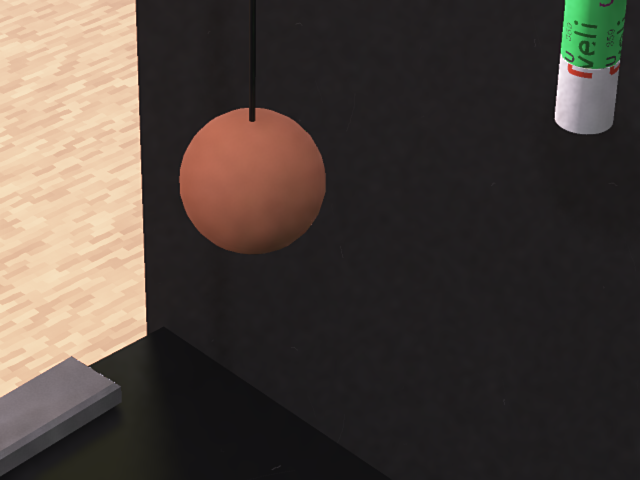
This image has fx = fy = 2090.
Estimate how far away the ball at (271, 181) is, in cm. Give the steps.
Actual size: about 4.2 cm
Endpoints: (180, 181), (325, 181)
Size in pixels = 325 - 180 = 145 px
Distance = focal length * actual size / size in pixels = 2090 * 4.2 / 145 = 60.5 cm
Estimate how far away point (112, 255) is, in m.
2.066
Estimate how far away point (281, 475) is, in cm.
82.7
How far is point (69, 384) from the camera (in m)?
0.853
